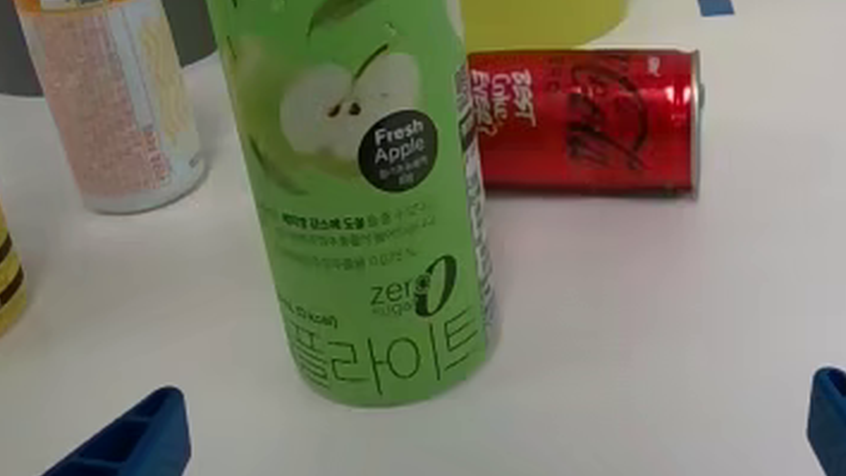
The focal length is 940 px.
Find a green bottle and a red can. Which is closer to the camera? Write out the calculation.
Green bottle: at (338, 63), depth ≈ 21.9 cm
Red can: at (581, 123), depth ≈ 34.2 cm
Depths: 21.9 < 34.2
Answer: green bottle
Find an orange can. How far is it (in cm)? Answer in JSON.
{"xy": [96, 37], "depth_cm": 35.5}
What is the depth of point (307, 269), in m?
0.247
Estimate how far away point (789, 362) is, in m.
0.269
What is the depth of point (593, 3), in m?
0.521
